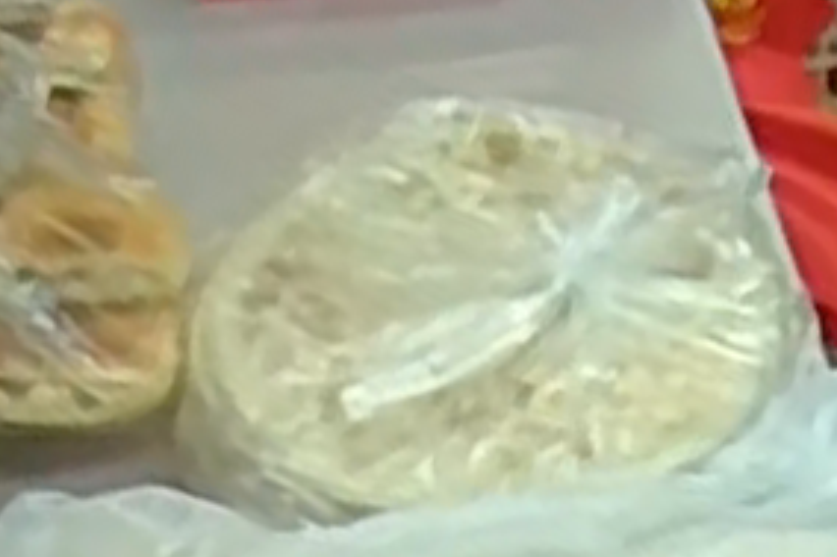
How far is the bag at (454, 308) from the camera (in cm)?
71.8
